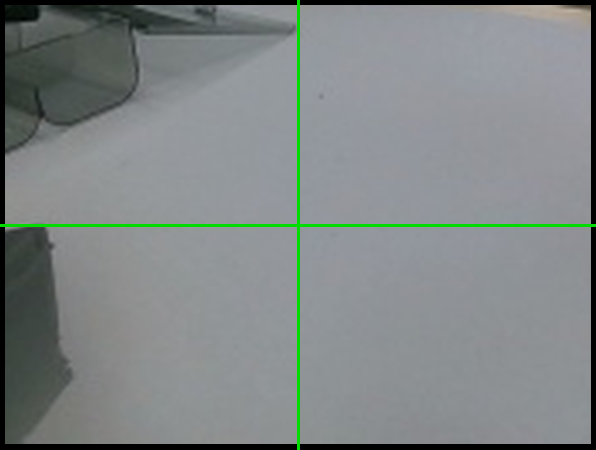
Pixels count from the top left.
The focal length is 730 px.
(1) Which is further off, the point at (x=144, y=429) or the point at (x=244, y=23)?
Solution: The point at (x=244, y=23)
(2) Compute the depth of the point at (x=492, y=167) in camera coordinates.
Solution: 29.7 cm
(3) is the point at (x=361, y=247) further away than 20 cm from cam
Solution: Yes
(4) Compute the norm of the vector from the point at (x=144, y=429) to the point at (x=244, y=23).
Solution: 35.0 cm
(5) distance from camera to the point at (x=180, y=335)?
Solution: 22.4 cm
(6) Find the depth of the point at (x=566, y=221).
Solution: 25.9 cm
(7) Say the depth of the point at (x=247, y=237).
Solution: 26.8 cm
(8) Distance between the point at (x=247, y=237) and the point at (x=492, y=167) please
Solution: 10.6 cm
